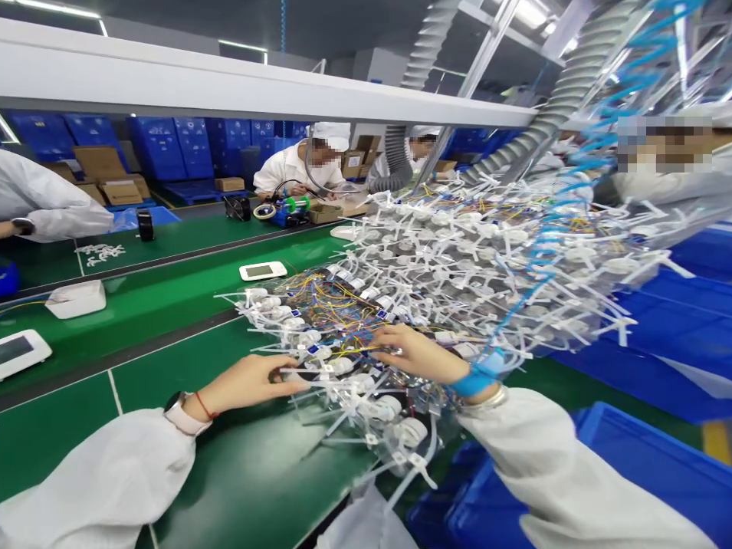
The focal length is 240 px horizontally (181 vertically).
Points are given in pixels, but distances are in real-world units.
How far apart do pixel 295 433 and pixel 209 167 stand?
5348 millimetres

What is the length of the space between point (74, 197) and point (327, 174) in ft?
3.842

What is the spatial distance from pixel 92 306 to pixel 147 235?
413 mm

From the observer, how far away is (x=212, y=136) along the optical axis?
344.2cm

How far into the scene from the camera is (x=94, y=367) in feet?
0.893

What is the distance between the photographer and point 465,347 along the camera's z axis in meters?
0.490

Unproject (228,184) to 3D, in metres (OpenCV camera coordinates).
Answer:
(-1.959, -1.782, 3.059)

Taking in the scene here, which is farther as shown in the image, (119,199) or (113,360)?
(119,199)

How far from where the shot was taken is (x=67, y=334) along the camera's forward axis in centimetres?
29.6

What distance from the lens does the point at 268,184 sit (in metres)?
1.228

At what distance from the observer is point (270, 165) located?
1.142 meters

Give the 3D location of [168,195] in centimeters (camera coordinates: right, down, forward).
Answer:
(-366.1, -205.8, 359.9)

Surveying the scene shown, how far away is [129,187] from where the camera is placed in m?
2.186

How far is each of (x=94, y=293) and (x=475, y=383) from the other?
726 millimetres

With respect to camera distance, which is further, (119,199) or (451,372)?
(119,199)

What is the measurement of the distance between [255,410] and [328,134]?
1.290 meters

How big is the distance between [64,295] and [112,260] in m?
0.220

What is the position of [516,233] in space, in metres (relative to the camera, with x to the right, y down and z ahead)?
(0.223, -0.089, 0.504)

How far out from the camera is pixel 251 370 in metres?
0.269

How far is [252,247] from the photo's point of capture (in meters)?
0.737
